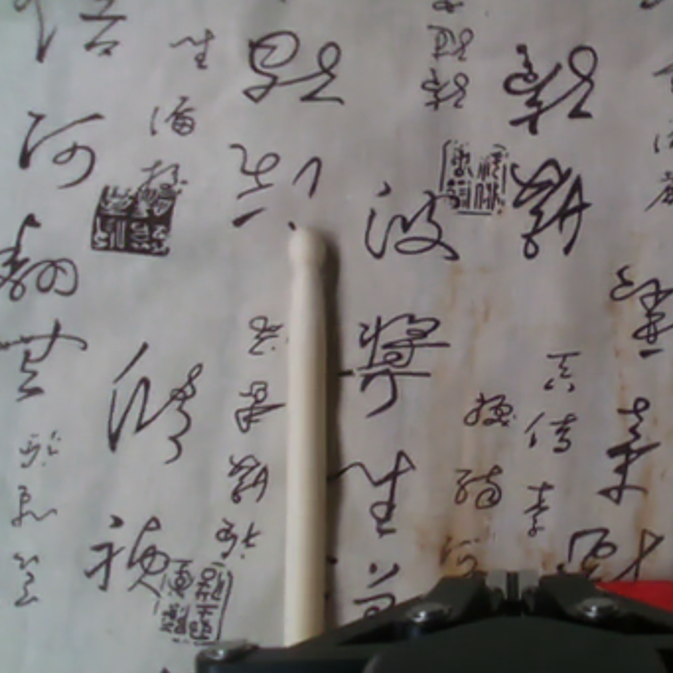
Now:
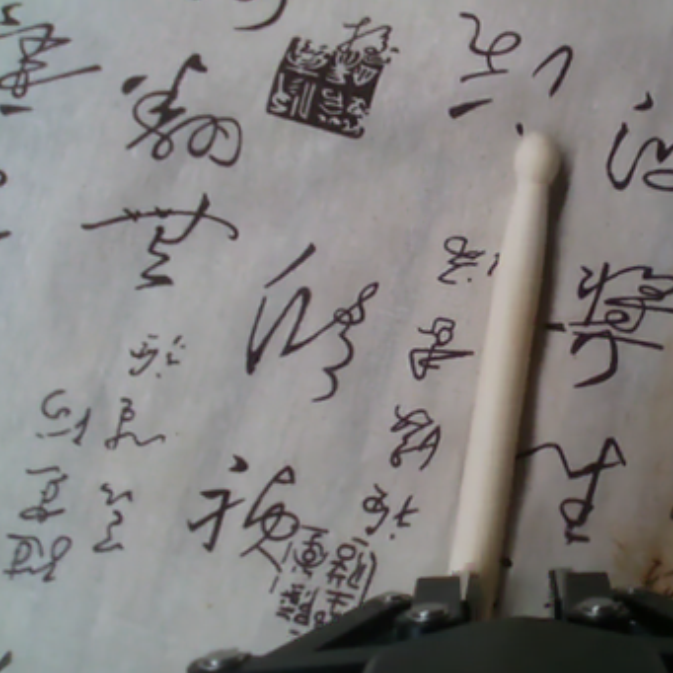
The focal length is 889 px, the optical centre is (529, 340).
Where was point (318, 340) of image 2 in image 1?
[162, 416]
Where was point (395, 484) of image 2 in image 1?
[239, 516]
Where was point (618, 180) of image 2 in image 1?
[376, 252]
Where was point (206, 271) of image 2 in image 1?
[67, 378]
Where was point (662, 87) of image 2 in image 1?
[396, 175]
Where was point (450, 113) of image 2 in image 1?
[234, 224]
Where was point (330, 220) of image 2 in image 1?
[156, 321]
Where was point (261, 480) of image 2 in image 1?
[135, 531]
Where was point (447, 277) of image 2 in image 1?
[255, 349]
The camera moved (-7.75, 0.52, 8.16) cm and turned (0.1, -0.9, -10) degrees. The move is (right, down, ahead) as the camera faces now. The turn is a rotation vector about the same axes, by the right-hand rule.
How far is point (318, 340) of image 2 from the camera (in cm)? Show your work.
Match in image 1: (162, 416)
Lens distortion: small
Corrected for the turn = (162, 416) rotated by (-0.1, 0.9, 10) degrees = (170, 354)
Parallax in x = 170 - 318 = -148 px
Pixels from centre = 170 - 529 = -359 px
Depth = (focal length * move right - pixels from centre * move ahead) / parallax = (889 * (-7.75) - (-359) * 8.16) / (-148) = (-6889.75 - (-2929.44)) / (-148) = -3960.31 / (-148) = 26.8 cm
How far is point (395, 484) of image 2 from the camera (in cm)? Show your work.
Match in image 1: (239, 516)
Lens distortion: small
Corrected for the turn = (239, 516) rotated by (-0.1, 0.9, 10) degrees = (228, 465)
Parallax in x = 228 - 395 = -167 px
Pixels from centre = 228 - 529 = -301 px
Depth = (focal length * move right - pixels from centre * move ahead) / parallax = (889 * (-7.75) - (-301) * 8.16) / (-167) = (-6889.75 - (-2456.16)) / (-167) = -4433.59 / (-167) = 26.5 cm
